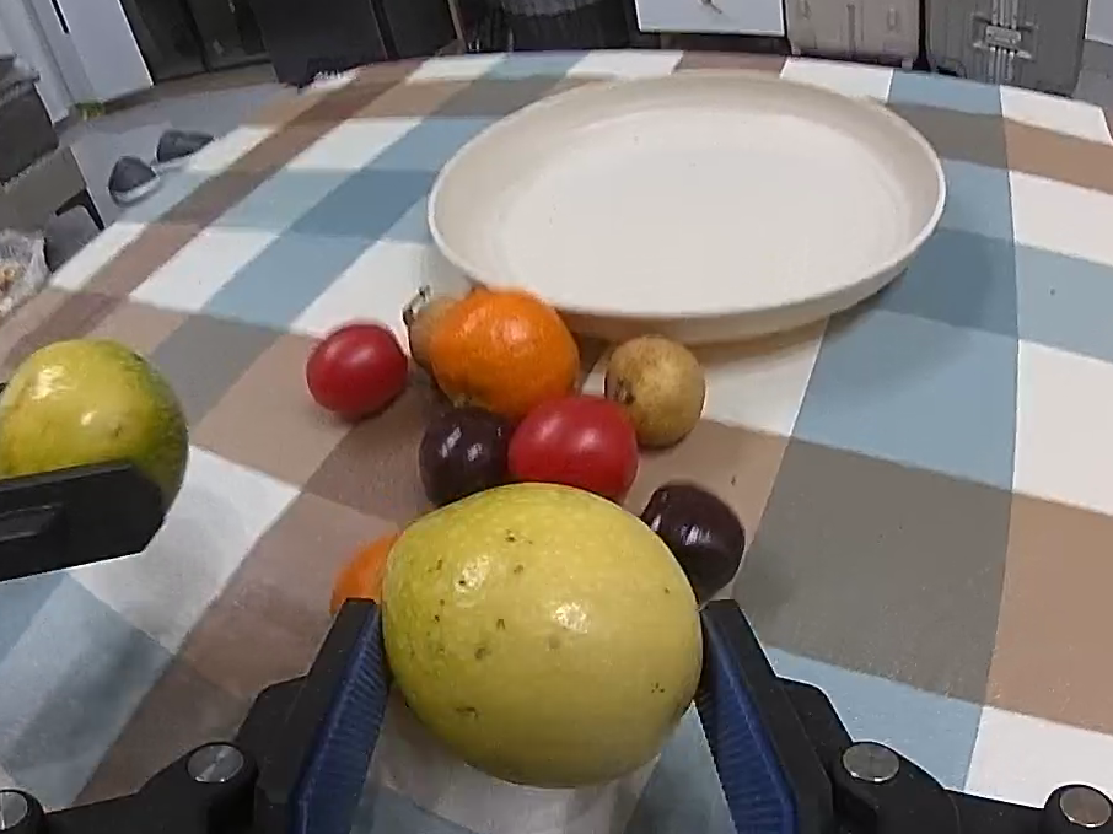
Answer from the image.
the dark fruit @ <698, 527> camera distance (m) ... 0.16
the yellow fruit @ <541, 627> measured width (m) ... 0.05
closer to camera (the yellow fruit @ <541, 627> vs the small tan fruit @ <657, 377>) ... yellow fruit
3D dist the small tan fruit @ <657, 377> to the plate @ <704, 205> (m) ... 0.13
depth at the plate @ <704, 205> (m) ... 0.29
